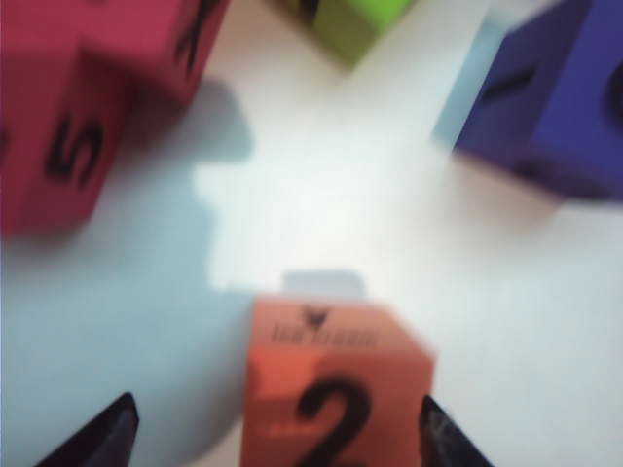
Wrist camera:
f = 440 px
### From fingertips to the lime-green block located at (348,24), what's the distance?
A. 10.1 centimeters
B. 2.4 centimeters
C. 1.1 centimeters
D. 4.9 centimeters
A

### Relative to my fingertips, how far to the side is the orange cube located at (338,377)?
Right by 1.4 centimeters

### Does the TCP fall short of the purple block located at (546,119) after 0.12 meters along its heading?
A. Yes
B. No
B

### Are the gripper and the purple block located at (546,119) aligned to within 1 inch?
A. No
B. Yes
A

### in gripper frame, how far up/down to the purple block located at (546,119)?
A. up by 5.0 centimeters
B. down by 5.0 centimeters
A

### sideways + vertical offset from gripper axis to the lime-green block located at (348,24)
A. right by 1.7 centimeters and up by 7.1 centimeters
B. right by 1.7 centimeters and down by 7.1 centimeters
A

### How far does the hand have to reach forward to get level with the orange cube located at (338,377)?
1.8 centimeters

